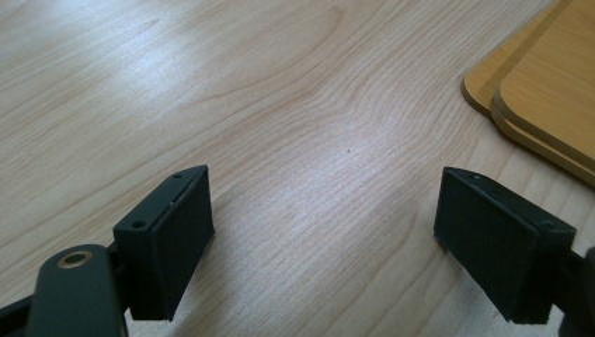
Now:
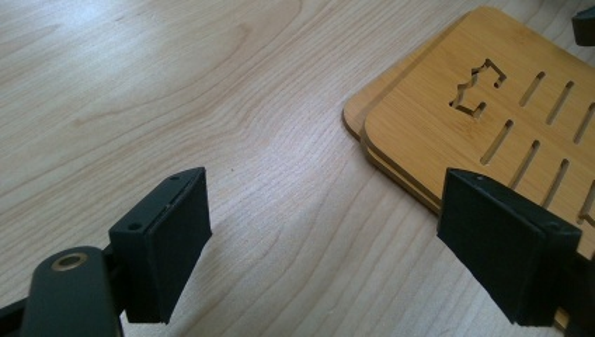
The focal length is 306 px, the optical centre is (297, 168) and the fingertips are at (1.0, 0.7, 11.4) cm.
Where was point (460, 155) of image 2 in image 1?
out of view
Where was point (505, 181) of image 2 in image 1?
out of view
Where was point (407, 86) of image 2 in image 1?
[542, 51]
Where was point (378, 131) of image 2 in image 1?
[518, 100]
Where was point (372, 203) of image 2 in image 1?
[518, 184]
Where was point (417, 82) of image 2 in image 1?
[553, 46]
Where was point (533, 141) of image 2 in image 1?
out of view
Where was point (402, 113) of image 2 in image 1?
[541, 80]
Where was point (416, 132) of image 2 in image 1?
[564, 100]
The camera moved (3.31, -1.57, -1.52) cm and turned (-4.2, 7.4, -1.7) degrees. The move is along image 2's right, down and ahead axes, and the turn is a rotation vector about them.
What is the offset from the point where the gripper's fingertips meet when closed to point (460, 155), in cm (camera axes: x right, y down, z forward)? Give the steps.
Match in image 1: out of view, so can't triangulate
Depth by eye ≈ 14.2 cm
Right of the camera = (x - centre x) · depth / focal length = (460 - 297) · 14.2 / 306 = 7.6 cm
Down from the camera = (y - centre y) · depth / focal length = (155 - 168) · 14.2 / 306 = -0.6 cm
Offset = (right, down, depth) - fingertips = (7.6, -0.6, 14.2) - (1.0, 0.7, 11.4) = (6.6, -1.3, 2.8) cm
Between the fingers? no
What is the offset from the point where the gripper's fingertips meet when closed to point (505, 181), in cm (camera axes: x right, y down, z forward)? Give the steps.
Match in image 1: out of view, so can't triangulate
Depth by eye ≈ 13.9 cm
Right of the camera ≈ 9.6 cm
Down from the camera ≈ 0.6 cm
Offset = (right, down, depth) - fingertips = (9.6, 0.6, 13.9) - (1.0, 0.7, 11.4) = (8.6, -0.1, 2.5) cm
Between the fingers? no
